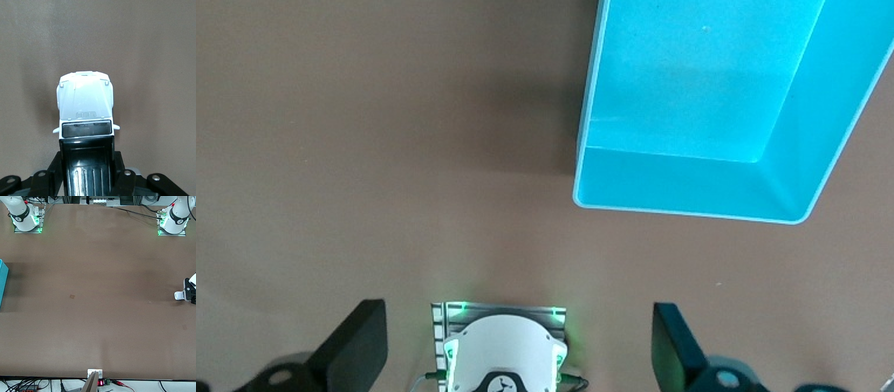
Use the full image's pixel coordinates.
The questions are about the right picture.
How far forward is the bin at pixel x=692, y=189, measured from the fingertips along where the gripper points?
around 31.5 centimeters
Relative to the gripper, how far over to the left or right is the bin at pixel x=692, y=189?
right: 16.1 centimeters
